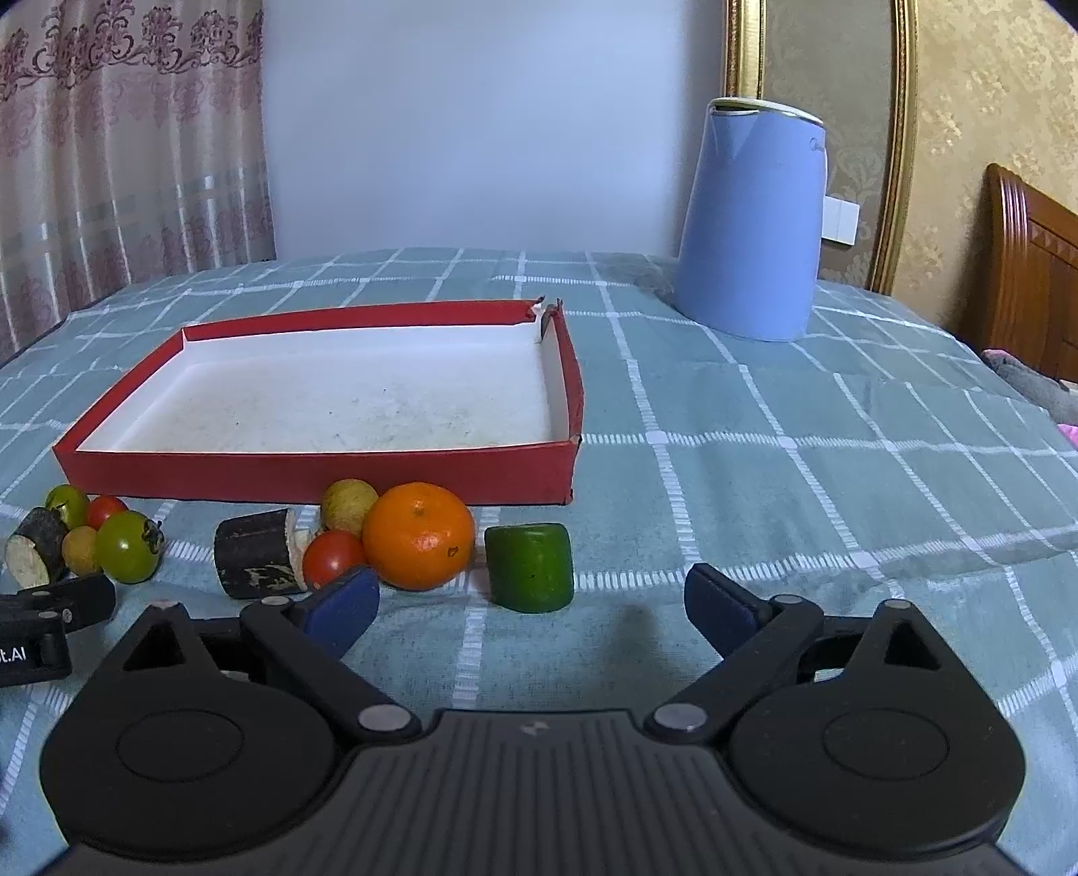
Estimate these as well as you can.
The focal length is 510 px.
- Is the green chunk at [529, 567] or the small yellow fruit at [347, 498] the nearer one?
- The green chunk.
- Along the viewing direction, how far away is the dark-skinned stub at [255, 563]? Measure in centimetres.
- 17 cm.
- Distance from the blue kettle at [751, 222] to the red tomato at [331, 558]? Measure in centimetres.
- 43 cm.
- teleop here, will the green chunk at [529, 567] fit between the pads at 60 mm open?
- Yes.
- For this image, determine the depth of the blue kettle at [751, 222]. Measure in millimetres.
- 392 mm.
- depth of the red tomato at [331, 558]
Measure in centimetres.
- 18 cm.
